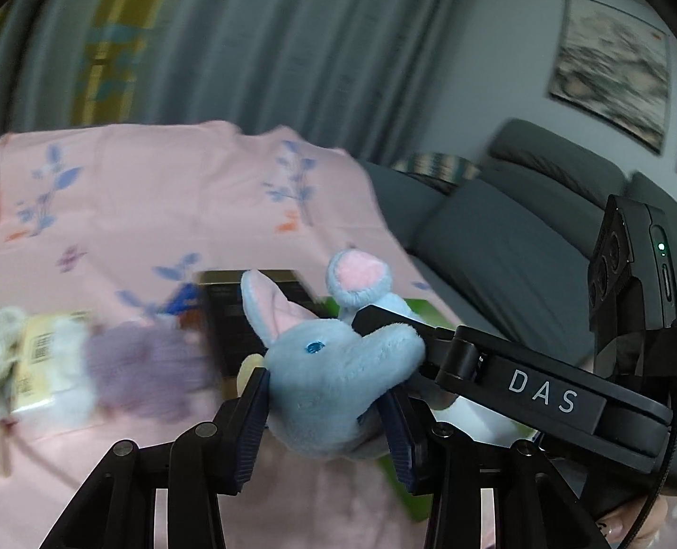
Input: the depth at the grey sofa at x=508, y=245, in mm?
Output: 740 mm.
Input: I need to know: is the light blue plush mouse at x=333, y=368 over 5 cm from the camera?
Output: Yes.
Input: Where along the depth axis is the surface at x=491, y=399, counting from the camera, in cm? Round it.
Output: 7 cm.
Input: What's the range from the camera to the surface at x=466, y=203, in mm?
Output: 869 mm.
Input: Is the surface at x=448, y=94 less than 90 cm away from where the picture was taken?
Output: No.
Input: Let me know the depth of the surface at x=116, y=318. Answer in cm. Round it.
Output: 29 cm.
